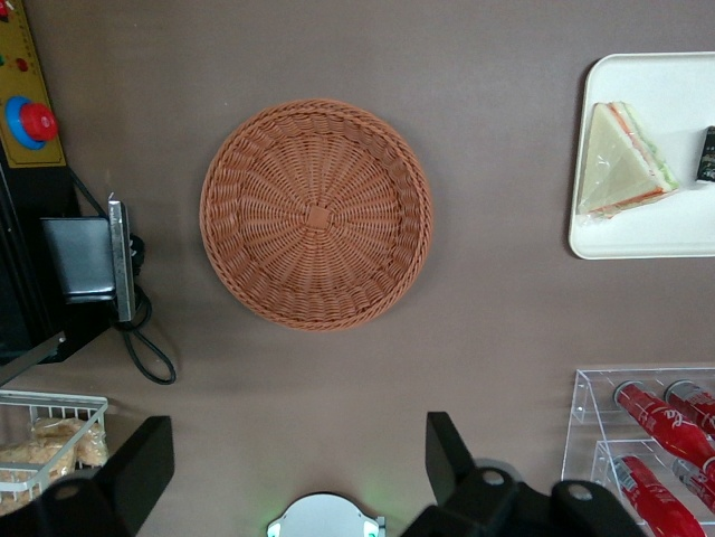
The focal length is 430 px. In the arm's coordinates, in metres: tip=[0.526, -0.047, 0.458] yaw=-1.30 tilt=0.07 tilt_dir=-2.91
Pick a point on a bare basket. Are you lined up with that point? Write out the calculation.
Bare basket: pixel (316, 213)
Going straight down, the gripper lands at: (350, 237)
Offset right in the image ~ -0.045 m
Offset up in the image ~ 0.033 m
Image right, in the arm's axes = (cos(yaw), sin(yaw)) = (cos(-1.30), sin(-1.30)) = (0.267, -0.964)
Image up, in the arm's axes = (-sin(yaw), cos(yaw)) = (0.964, 0.267)
Move = offset right * image right + offset up * image up = -0.045 * (0.267, -0.964) + 0.033 * (0.964, 0.267) = (0.020, 0.052) m
New position = tip + move = (0.526, -0.047) + (0.020, 0.052) = (0.546, 0.005) m
Length of the move = sqrt(0.020**2 + 0.052**2) = 0.056 m
Lined up (within 0.02 m)? 0.056 >= 0.02, so no
